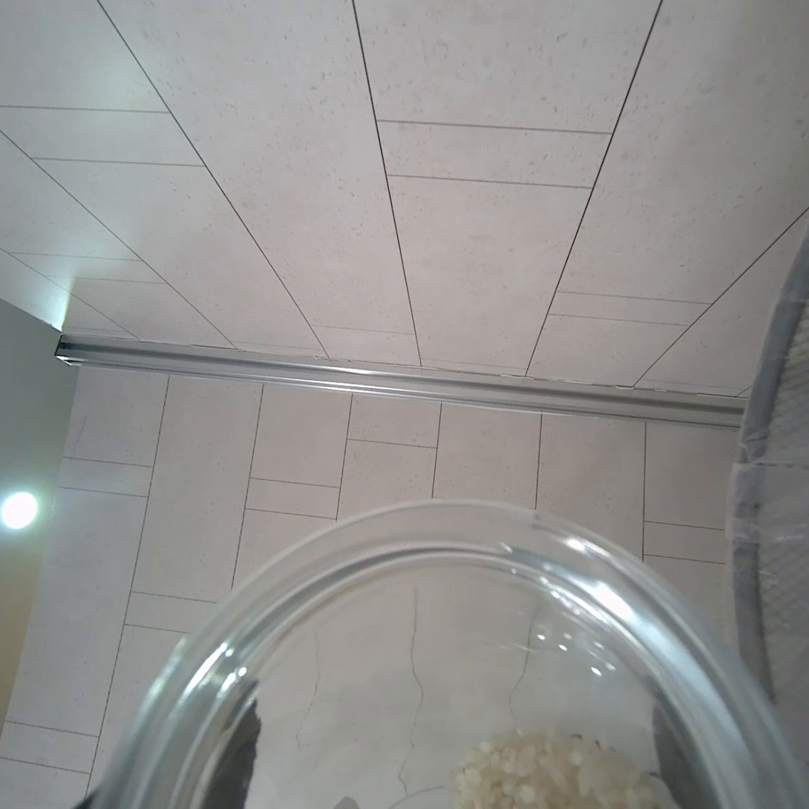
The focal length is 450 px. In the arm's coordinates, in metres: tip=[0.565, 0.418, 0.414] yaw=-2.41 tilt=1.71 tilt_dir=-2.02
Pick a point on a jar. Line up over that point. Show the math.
Jar: pixel (449, 617)
Where the gripper would land: (594, 715)
Error right in the picture ≈ 0.013 m (as if seen from straight overhead; perspective puts the point's pixel left of the landing spot)
Error up in the picture ≈ -0.001 m
Picture right, in the arm's axes = (cos(yaw), sin(yaw)) = (cos(-2.41), sin(-2.41)) = (-0.744, -0.668)
Picture up, in the arm's axes = (-sin(yaw), cos(yaw)) = (0.668, -0.744)
Move = error right × picture right + error up × picture up = 0.013 × (-0.744, -0.668) + (-0.001) × (0.668, -0.744) = (-0.010, -0.008) m
Goal = tip + move = (0.565, 0.418) + (-0.010, -0.008) = (0.555, 0.410) m
Distance to move = √((-0.010)² + (-0.008)²) = 0.013 m
Lined up already (within 0.02 m)? 0.013 < 0.02, so yes
